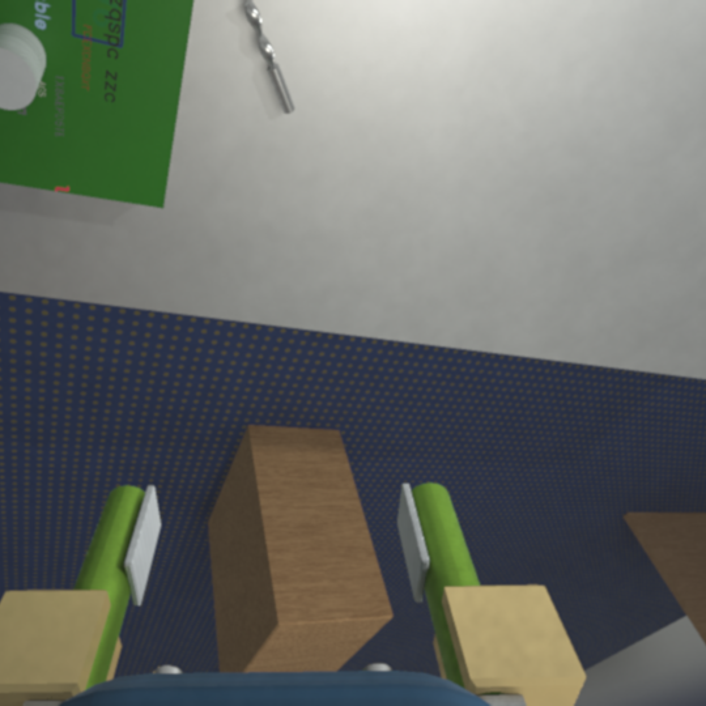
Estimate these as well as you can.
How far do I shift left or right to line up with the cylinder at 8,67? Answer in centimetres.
Left: 13.6 centimeters
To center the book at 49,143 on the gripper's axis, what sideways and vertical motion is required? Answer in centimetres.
Left: 14.4 centimeters; up: 5.1 centimeters
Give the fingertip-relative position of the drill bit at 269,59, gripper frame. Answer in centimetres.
Left: 0.8 centimeters; up: 9.5 centimeters; forward: 28.5 centimeters
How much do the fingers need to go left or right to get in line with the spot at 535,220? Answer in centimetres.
Right: 21.9 centimeters
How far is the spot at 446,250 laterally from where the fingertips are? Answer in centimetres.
Right: 14.3 centimeters
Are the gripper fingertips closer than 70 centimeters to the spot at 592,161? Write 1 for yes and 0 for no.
1
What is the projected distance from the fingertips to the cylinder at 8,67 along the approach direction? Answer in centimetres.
~20.3 centimeters
